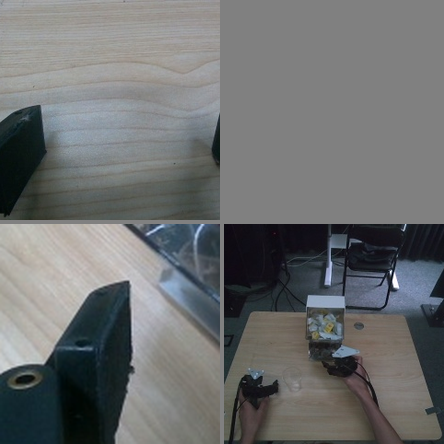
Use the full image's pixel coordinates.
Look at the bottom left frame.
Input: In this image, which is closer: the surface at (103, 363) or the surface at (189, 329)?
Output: the surface at (103, 363)
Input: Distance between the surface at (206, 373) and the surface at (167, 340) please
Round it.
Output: 3 cm
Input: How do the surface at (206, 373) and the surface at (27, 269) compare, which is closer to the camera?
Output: the surface at (206, 373)
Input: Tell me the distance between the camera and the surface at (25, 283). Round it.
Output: 23 cm
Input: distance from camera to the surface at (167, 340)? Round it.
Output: 20 cm
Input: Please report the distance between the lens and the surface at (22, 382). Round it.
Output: 7 cm
